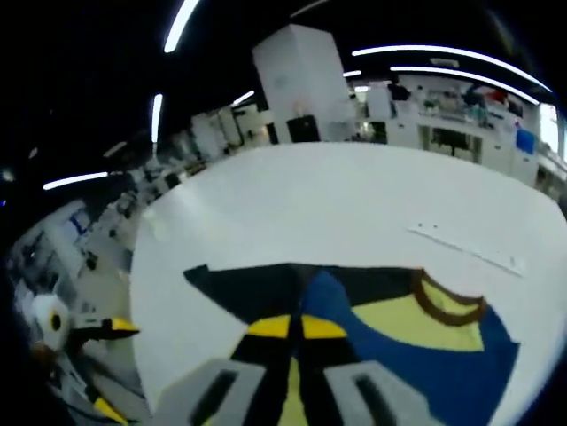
In camera coordinates, the point at (360, 186) has a depth of 19.6 inches.
The distance between the camera and the point at (198, 352) comes out to 8.5 inches.
The nearer to the camera, of the point at (337, 251) and the point at (205, 114), is the point at (337, 251).
Depth-wise, the point at (340, 112) exceeds the point at (405, 250) by 68.5 inches.
The z-distance from the camera to the point at (442, 262) is 9.2 inches.
The real-world distance between the point at (360, 186) and the point at (205, 114) is approximately 221.7 inches.
